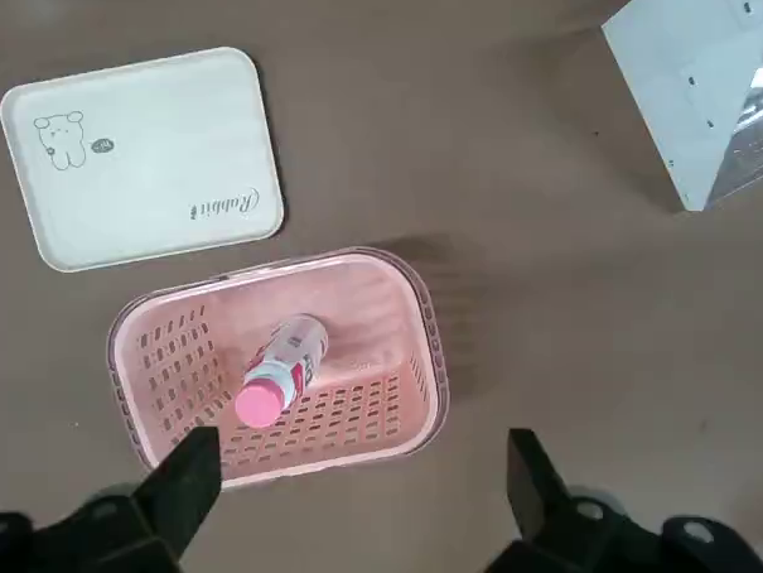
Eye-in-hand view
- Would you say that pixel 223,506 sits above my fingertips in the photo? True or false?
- false
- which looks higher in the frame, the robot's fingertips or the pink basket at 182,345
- the pink basket at 182,345
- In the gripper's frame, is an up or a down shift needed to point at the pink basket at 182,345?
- down
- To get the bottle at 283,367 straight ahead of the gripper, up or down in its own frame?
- down
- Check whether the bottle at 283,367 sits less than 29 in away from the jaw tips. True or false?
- true
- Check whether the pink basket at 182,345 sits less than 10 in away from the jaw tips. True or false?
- false
